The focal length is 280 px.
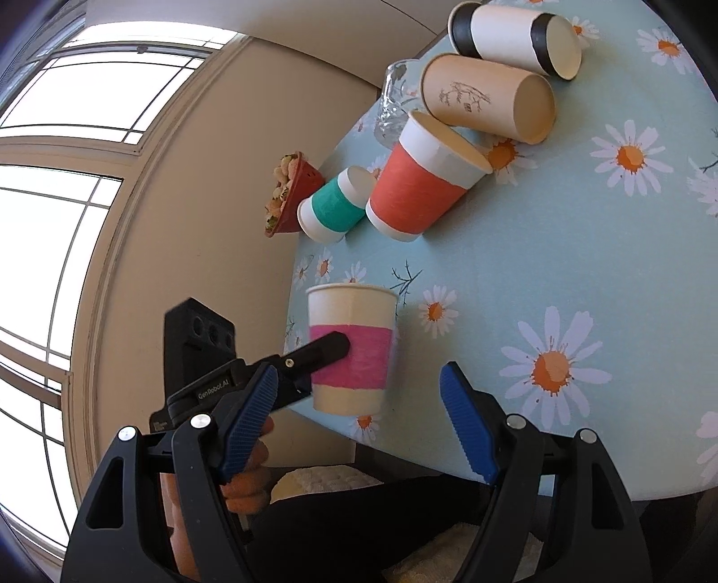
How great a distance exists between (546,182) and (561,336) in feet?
0.317

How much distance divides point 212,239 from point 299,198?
0.420 meters

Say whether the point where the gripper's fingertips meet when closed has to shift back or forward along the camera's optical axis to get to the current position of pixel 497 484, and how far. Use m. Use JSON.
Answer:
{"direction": "back", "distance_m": 0.076}

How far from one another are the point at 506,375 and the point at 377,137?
229 millimetres

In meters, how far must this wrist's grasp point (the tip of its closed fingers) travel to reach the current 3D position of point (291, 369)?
0.053

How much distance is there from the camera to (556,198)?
0.127 m

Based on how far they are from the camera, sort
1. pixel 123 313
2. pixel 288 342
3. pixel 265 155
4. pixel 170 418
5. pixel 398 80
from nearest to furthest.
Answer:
pixel 170 418 → pixel 398 80 → pixel 288 342 → pixel 123 313 → pixel 265 155

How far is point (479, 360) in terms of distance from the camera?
16.1 centimetres

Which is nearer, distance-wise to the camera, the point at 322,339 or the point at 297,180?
the point at 322,339

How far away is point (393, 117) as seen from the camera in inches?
7.96

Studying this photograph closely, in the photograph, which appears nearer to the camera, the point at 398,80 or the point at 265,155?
the point at 398,80

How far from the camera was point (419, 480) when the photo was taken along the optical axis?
1.181 ft

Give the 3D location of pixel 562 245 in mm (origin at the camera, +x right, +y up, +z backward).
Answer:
(118, 30, -122)

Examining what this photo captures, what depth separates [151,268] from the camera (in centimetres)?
61.4

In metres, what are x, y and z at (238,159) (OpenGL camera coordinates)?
(-0.407, 0.484, -0.813)

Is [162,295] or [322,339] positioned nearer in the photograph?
[322,339]

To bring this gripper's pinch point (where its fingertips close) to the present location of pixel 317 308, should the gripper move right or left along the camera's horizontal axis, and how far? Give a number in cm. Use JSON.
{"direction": "left", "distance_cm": 2.8}

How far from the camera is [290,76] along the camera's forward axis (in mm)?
1001

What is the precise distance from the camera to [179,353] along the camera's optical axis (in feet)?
0.574

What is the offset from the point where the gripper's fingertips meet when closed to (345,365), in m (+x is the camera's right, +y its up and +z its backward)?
(-0.008, -0.008, -0.049)

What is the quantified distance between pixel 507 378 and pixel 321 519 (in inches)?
11.01

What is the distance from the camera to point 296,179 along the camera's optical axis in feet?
1.434

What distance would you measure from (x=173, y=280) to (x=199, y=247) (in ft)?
0.413

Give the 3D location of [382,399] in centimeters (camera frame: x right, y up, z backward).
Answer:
(1.9, -7.5, -19.2)

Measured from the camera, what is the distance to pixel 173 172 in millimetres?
675

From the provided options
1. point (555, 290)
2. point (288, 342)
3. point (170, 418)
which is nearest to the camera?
point (555, 290)

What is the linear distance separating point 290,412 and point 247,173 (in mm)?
786
